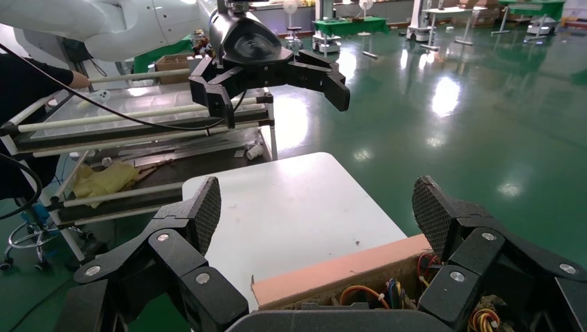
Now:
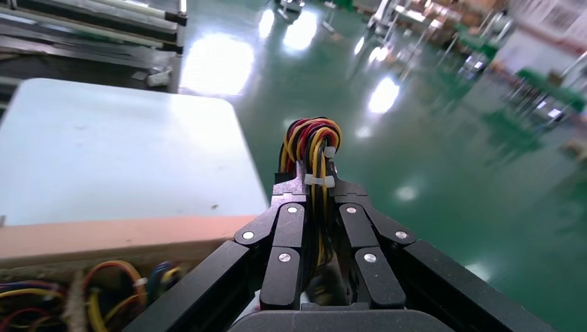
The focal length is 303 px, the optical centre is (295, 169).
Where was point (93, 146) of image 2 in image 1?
[246, 218]
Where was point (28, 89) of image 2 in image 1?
[187, 190]
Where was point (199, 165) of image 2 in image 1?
[328, 211]
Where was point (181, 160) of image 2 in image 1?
[313, 211]
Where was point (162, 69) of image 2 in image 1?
[254, 142]
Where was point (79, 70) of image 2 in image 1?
[195, 165]
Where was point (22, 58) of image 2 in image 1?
[159, 169]
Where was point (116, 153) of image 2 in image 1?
[264, 220]
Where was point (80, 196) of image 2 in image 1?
[256, 259]
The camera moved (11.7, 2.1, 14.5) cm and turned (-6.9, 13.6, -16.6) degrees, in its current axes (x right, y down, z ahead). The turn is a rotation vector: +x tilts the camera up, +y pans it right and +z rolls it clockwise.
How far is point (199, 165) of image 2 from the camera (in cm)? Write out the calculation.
Same point in image 1: (328, 211)
Lens distortion: small
Corrected for the turn = (328, 211) rotated by (6.9, -13.6, 16.6) degrees = (249, 172)
Shift in x = 249 − 199 = 50 px
Pixels from centre = 249 − 295 = -46 px
Depth = (focal length × move right − pixels from centre × move ahead) / shift = (303 × 11.7 − (-46) × 14.5) / 50 = (3545.1 − (-667)) / 50 = 4212.1 / 50 = 84.2 cm
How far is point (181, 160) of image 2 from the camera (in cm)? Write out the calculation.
Same point in image 1: (313, 211)
Lens distortion: small
Corrected for the turn = (313, 211) rotated by (6.9, -13.6, 16.6) degrees = (234, 168)
Shift in x = 234 − 181 = 53 px
Pixels from centre = 234 − 295 = -61 px
Depth = (focal length × move right − pixels from centre × move ahead) / shift = (303 × 11.7 − (-61) × 14.5) / 53 = (3545.1 − (-884.5)) / 53 = 4429.6 / 53 = 83.6 cm
